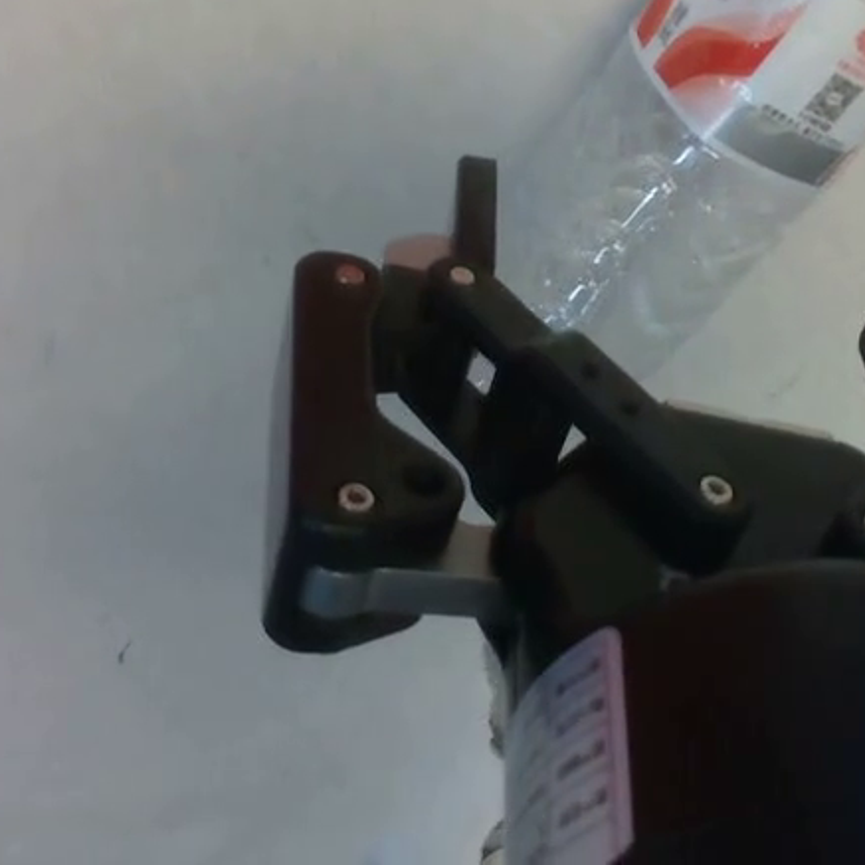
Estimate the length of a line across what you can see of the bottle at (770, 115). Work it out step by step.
Actual span ≈ 6.7 cm
Opposite edges: (645, 9), (839, 173)
Apparent span = √((839 − 645)² + (173 − 9)²) = 254 px
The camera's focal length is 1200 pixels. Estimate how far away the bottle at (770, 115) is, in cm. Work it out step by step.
Depth = focal length × actual span ÷ apparent span = 1200 × 6.7 ÷ 254 = 31.7 cm
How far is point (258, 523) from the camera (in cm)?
47.2
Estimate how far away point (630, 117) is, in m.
0.320
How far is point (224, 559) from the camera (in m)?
0.484
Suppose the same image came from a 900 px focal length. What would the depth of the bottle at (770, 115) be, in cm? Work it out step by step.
Depth = focal length × actual span ÷ apparent span = 900 × 6.7 ÷ 254 = 23.7 cm
